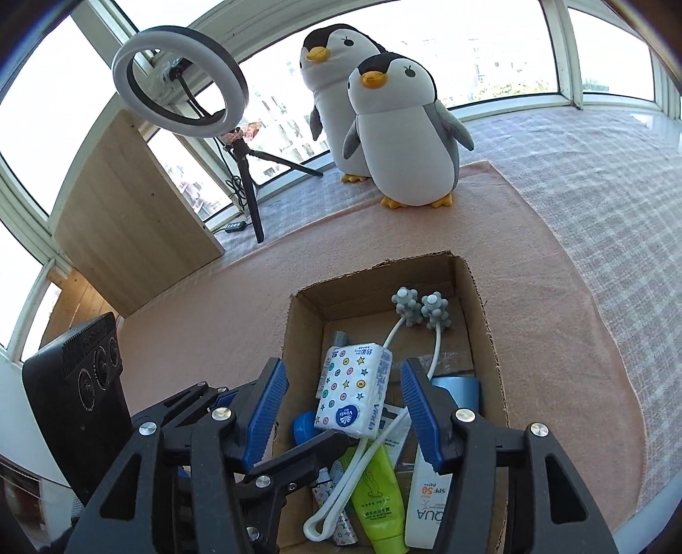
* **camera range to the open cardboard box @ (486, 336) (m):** 0.17
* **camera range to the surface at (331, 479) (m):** 0.19
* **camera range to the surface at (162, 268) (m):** 0.55
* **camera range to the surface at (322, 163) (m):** 0.52
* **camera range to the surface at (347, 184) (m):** 0.46
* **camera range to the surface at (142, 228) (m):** 0.46
